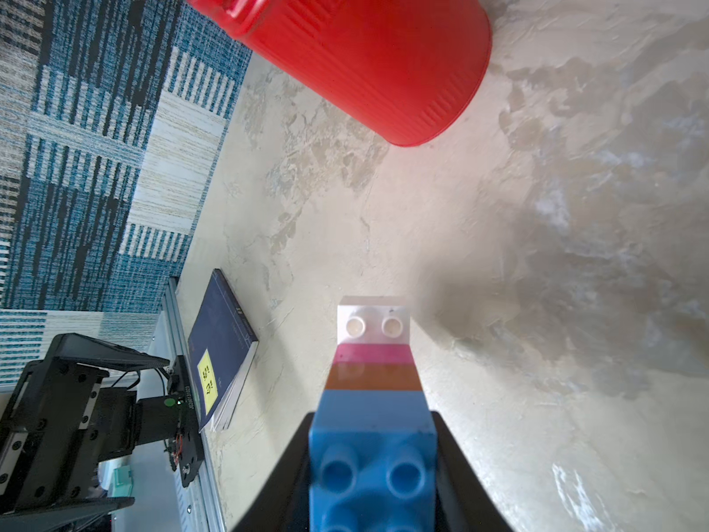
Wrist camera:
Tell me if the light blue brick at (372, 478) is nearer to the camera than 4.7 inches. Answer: yes
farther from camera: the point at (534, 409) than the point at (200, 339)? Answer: no
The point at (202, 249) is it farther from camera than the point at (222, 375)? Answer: yes
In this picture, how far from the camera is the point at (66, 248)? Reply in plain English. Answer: From the look of it, the point at (66, 248) is 23.7 inches from the camera.
